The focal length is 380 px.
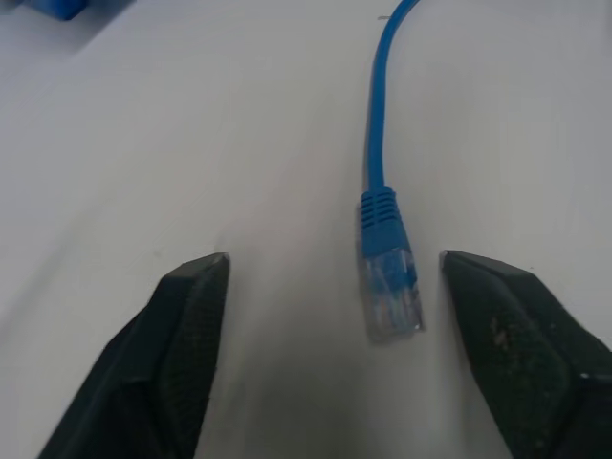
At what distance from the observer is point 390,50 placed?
138mm

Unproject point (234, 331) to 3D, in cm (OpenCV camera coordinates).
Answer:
(-1.9, 2.6, 9.8)

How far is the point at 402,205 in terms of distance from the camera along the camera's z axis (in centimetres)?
10.8

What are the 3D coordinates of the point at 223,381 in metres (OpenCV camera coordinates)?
(-0.020, 0.037, 0.092)

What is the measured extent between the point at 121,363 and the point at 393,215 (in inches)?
2.74

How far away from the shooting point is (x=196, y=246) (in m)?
0.110

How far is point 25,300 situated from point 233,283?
2.45 inches

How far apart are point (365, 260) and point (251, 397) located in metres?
0.045

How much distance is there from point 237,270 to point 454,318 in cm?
5.9

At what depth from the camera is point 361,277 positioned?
0.332 feet

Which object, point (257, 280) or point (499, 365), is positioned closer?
point (499, 365)

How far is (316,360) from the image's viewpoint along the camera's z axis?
0.306ft

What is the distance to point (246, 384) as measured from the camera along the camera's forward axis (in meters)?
0.092

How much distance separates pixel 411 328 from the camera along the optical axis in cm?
9.3

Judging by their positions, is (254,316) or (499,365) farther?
(254,316)

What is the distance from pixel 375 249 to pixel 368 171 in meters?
0.027

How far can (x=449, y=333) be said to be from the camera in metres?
0.093

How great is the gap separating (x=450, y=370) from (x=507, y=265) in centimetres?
2.9

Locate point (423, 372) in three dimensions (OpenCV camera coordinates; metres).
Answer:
(0.028, 0.034, 0.090)

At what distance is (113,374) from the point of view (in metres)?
0.060
